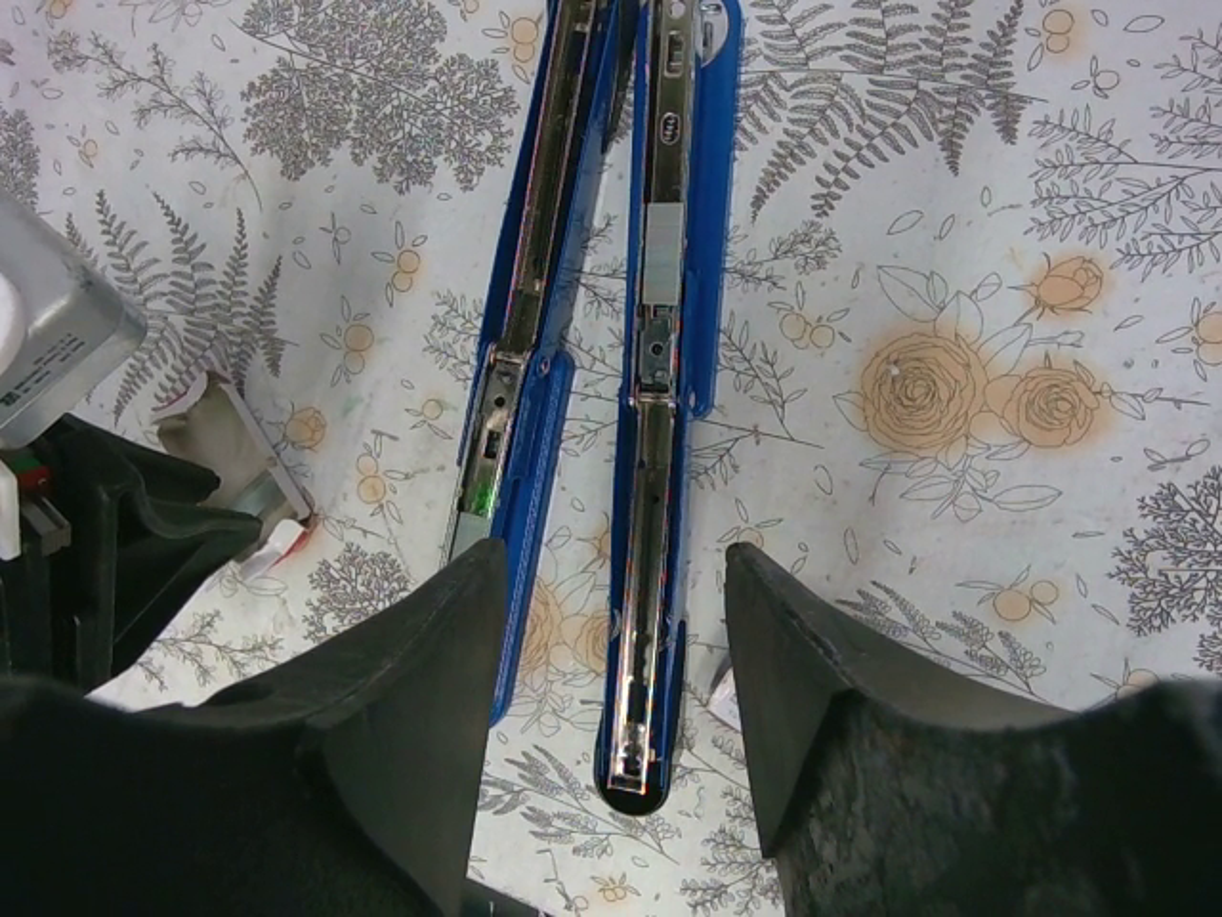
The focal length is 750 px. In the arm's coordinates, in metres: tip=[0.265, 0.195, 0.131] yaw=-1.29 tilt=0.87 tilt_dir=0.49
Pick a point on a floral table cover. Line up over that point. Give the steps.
Floral table cover: pixel (961, 428)
Where the gripper would land: (694, 511)
Offset right in the image ≈ 0.088 m
Offset up in the image ≈ 0.028 m
Image right, in the arm's axes = (cos(yaw), sin(yaw)) = (cos(-1.29), sin(-1.29)) = (0.277, -0.961)
Image up, in the arm's axes = (-sin(yaw), cos(yaw)) = (0.961, 0.277)
Move = offset right × image right + offset up × image up = 0.088 × (0.277, -0.961) + 0.028 × (0.961, 0.277) = (0.051, -0.077) m
Goal = tip + move = (0.265, 0.195) + (0.051, -0.077) = (0.316, 0.118) m
Distance to move = √(0.051² + (-0.077)²) = 0.092 m
Lined up already (within 0.02 m)? 0.092 ≥ 0.02, so no
